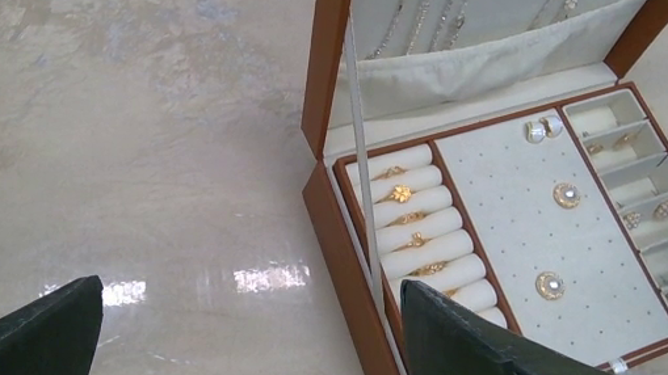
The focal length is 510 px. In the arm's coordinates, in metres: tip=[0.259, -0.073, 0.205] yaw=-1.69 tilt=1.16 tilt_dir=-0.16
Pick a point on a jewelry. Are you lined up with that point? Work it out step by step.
Jewelry: pixel (564, 194)
Spot straight below the gripper: (231, 336)
Offset right in the image: about 0.204 m
Offset up in the image: about 0.083 m
Image right, in the arm's axes = (cos(yaw), sin(yaw)) = (cos(-1.69), sin(-1.69)) = (-0.119, -0.993)
Image up, in the arm's axes = (-sin(yaw), cos(yaw)) = (0.993, -0.119)
Move = offset right * image right + offset up * image up = 0.204 * (-0.119, -0.993) + 0.083 * (0.993, -0.119) = (0.058, -0.212) m
Target = tip + move = (0.259, -0.073) + (0.058, -0.212) = (0.317, -0.285) m
Distance to move = sqrt(0.058^2 + (-0.212)^2) = 0.220 m
Lined up (within 0.02 m)? 0.220 >= 0.02, so no
